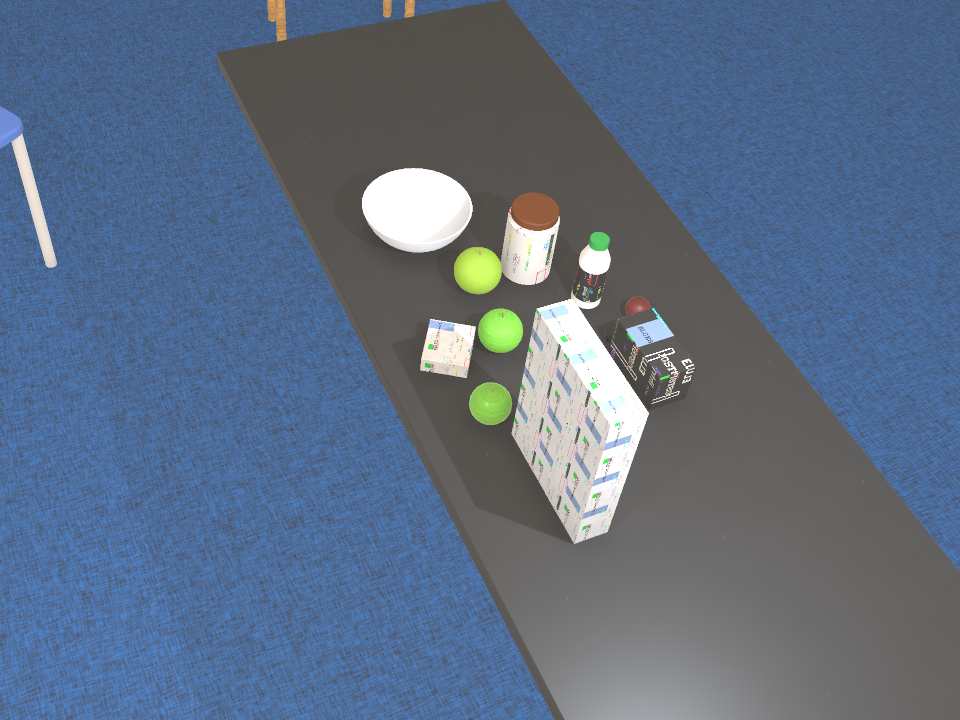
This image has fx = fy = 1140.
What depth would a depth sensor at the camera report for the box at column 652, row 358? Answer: About 1.66 metres.
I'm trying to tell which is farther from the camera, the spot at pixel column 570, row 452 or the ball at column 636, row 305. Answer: The ball at column 636, row 305.
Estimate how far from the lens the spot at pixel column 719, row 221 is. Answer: About 3.32 metres.
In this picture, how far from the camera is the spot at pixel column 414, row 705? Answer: About 2.30 metres.
